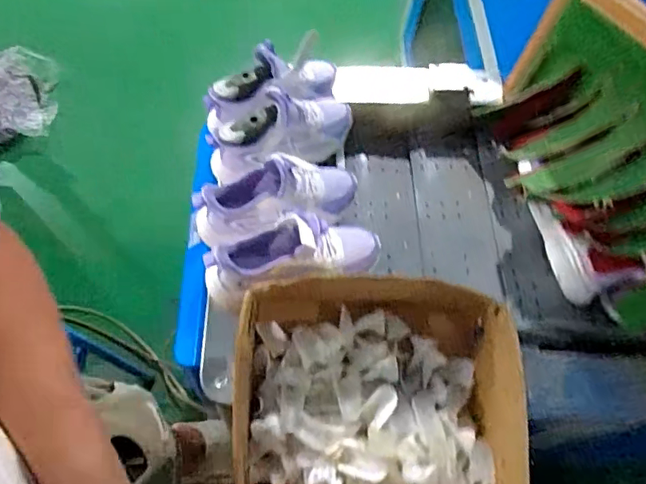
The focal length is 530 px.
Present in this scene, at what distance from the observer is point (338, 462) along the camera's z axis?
2.033 feet

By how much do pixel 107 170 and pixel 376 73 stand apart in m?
1.15

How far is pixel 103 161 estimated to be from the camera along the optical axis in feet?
6.02

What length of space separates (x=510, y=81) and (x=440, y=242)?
30.2 cm

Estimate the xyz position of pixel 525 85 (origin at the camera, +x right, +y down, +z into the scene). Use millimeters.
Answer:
(329, -257, 893)

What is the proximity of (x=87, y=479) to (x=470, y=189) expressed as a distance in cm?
72.5

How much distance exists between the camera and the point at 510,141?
2.962ft

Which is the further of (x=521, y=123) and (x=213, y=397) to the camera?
(x=521, y=123)

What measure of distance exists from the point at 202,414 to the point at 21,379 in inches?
43.33

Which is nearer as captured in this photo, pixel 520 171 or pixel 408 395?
pixel 408 395

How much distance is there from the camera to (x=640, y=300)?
0.77 meters

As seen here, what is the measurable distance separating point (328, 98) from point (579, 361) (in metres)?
0.54

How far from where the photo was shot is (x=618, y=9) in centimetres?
72.8

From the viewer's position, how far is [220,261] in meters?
0.67

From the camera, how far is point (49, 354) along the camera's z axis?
372mm

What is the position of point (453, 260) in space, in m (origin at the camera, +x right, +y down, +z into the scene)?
(0.202, 0.027, 0.868)

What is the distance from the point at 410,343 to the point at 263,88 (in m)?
0.42

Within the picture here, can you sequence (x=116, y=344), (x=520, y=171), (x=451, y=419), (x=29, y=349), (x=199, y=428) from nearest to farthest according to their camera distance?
(x=29, y=349) < (x=451, y=419) < (x=520, y=171) < (x=199, y=428) < (x=116, y=344)

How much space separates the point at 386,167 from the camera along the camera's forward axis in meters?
0.96

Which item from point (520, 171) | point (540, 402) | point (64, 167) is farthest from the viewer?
point (64, 167)

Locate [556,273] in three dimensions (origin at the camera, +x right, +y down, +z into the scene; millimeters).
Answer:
(328, 41, 800)

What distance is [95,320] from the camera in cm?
143.5

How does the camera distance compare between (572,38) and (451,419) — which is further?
(572,38)
